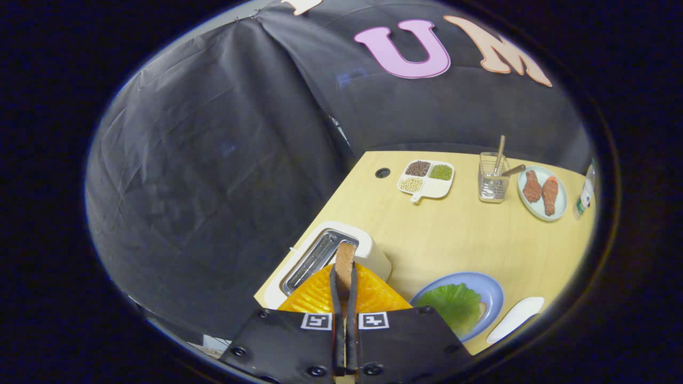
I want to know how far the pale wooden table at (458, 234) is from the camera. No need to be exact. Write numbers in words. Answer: thirteen inches
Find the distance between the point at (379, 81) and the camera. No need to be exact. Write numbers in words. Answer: eighteen inches
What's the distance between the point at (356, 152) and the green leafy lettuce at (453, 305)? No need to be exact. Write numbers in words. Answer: thirty inches
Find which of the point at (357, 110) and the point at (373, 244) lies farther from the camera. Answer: the point at (357, 110)
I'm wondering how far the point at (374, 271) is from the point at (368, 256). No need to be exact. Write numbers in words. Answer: two inches
